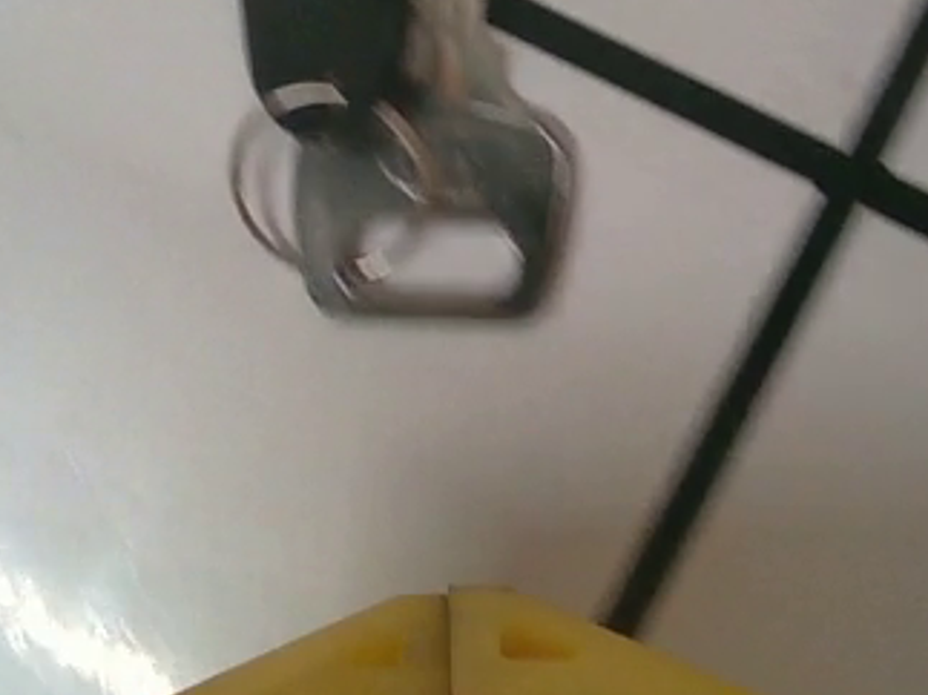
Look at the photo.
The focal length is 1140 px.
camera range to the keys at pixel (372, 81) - 0.096 meters
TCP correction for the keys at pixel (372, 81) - 0.007 meters to the left; 0.041 meters up
